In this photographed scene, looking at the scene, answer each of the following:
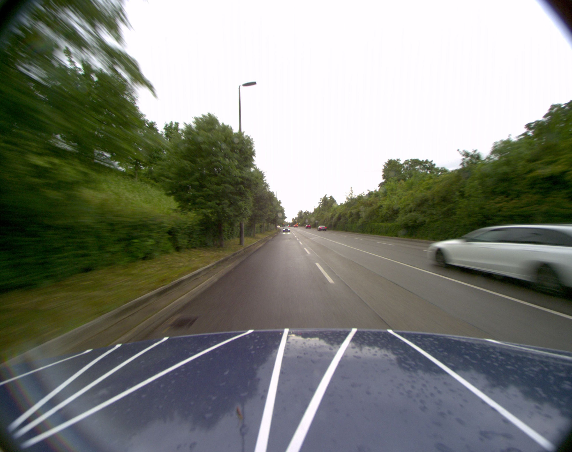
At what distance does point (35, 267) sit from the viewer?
131 inches

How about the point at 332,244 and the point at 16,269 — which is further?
the point at 332,244

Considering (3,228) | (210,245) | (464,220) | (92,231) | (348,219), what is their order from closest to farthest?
(3,228) → (92,231) → (210,245) → (464,220) → (348,219)

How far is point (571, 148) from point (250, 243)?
1858 centimetres

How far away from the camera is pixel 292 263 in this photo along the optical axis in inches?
351

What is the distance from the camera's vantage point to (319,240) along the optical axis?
21.6m

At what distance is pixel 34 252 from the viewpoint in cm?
330

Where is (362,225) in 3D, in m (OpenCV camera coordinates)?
(11.74, -0.40, 31.37)

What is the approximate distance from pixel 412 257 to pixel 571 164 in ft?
26.0

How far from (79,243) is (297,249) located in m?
10.9

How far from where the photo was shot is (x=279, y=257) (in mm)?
10905

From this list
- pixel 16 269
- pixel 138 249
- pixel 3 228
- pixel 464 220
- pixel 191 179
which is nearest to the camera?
pixel 3 228

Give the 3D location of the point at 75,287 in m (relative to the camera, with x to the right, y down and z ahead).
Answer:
(-4.24, 1.18, 4.01)

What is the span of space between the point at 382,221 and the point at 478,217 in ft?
46.1

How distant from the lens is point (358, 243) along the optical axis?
661 inches

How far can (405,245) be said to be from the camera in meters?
14.5

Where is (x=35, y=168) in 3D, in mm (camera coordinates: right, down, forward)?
(-2933, -701, 2340)

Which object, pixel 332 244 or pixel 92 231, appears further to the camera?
pixel 332 244

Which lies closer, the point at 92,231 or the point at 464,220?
the point at 92,231

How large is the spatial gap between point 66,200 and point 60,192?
0.36ft

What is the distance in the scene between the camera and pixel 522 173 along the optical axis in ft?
35.1

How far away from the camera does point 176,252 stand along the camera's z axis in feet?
25.9

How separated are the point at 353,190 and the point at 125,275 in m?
44.7
